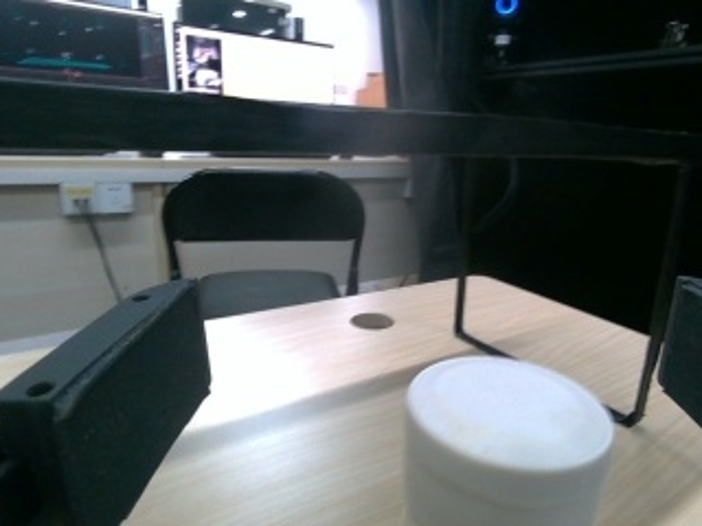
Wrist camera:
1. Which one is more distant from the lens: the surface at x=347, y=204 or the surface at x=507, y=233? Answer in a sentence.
Of the surface at x=347, y=204 and the surface at x=507, y=233, the one farther from the camera is the surface at x=507, y=233.
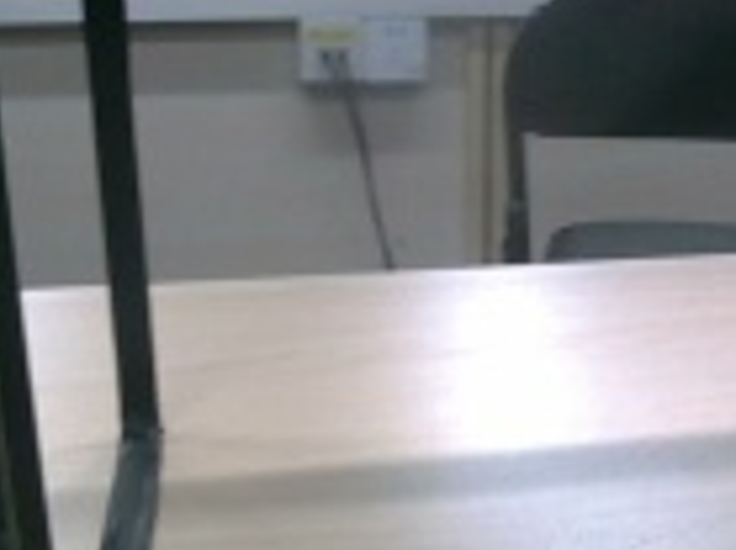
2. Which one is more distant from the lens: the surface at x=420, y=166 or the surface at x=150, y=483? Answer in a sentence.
Of the surface at x=420, y=166 and the surface at x=150, y=483, the one farther from the camera is the surface at x=420, y=166.
